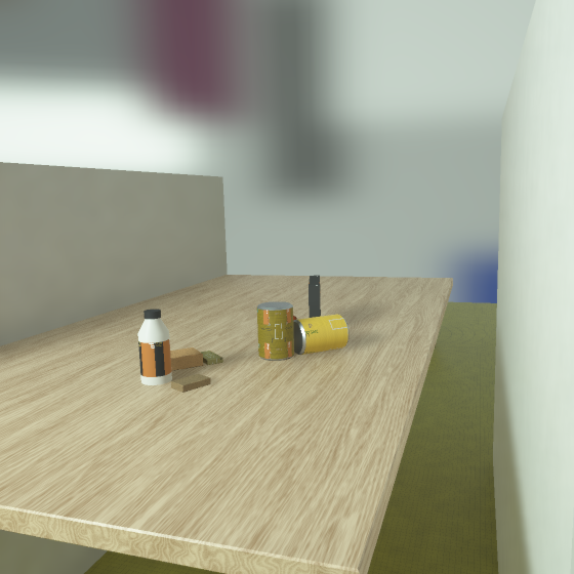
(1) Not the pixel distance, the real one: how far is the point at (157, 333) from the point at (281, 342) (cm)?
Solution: 26
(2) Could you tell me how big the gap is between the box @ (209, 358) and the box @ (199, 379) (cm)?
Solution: 10
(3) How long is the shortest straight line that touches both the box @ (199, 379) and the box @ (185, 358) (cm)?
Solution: 8
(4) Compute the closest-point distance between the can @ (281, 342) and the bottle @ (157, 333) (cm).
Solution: 19
